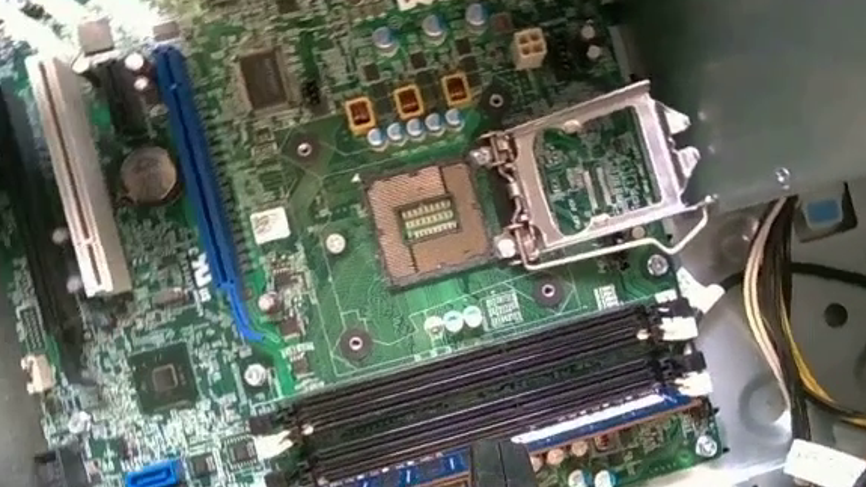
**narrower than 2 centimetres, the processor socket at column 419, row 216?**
No.

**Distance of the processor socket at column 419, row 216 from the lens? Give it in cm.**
22.3 centimetres.

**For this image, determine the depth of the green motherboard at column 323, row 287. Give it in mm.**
222 millimetres.

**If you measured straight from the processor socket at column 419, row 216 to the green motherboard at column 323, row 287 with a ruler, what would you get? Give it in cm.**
4.5 centimetres.

